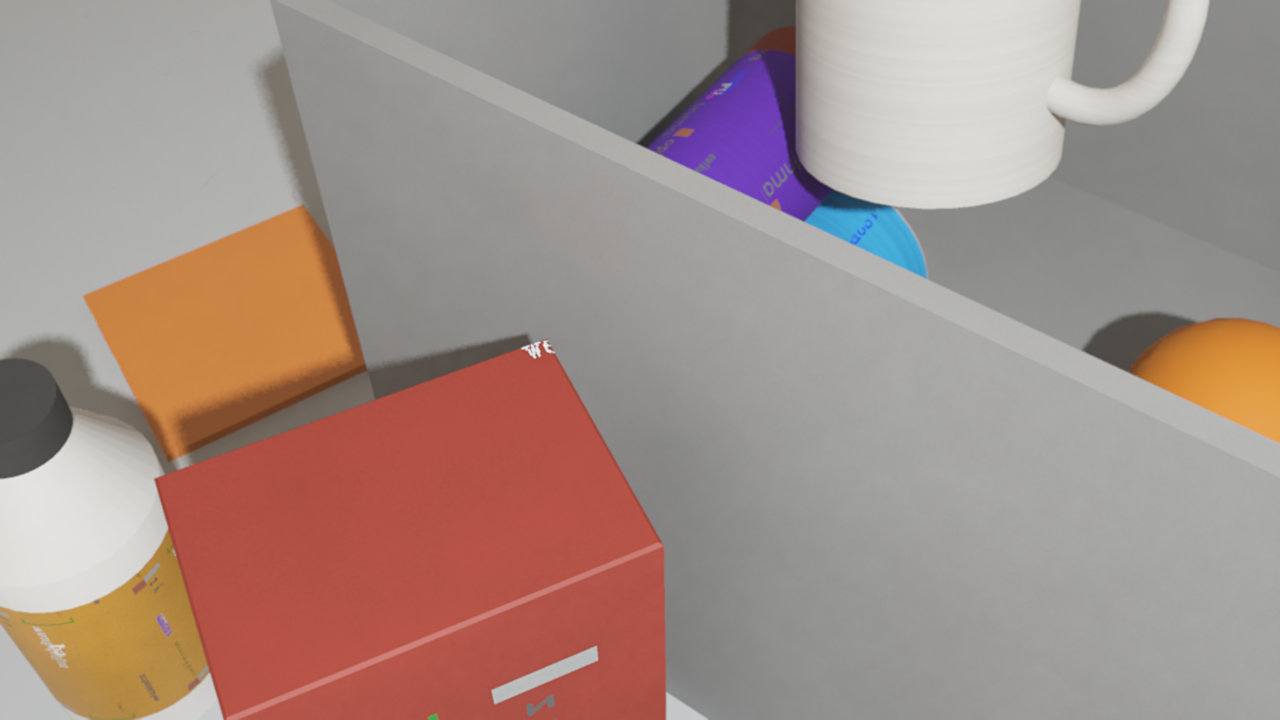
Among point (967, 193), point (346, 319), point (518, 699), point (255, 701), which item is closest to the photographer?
point (255, 701)

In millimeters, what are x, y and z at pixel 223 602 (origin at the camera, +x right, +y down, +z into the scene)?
(-82, 48, 273)

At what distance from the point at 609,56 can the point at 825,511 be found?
193mm

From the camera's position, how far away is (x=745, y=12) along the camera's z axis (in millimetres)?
516

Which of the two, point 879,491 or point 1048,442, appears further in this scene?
point 879,491

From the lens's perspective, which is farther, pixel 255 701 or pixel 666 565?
pixel 666 565

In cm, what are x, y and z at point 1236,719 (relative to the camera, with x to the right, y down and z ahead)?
(12.0, 7.2, 27.8)

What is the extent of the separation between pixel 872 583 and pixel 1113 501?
0.269 ft

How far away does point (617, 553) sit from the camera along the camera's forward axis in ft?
0.913

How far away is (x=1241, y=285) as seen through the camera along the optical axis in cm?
55.5

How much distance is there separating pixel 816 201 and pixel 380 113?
0.171 meters

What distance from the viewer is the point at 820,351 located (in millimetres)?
284

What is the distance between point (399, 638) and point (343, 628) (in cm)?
1.1

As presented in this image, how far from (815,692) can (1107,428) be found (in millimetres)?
161

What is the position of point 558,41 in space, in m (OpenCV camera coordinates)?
(-0.025, -0.097, 0.422)

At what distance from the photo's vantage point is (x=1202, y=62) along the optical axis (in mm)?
521

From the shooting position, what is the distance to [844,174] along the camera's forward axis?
0.397 m

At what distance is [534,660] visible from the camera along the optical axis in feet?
0.952

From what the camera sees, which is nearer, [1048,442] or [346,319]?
[1048,442]

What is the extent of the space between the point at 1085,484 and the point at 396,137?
0.577 feet

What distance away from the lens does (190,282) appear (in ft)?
1.859

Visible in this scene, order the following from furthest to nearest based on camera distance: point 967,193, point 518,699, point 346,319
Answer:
point 346,319 > point 967,193 > point 518,699

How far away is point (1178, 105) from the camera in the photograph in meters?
0.538
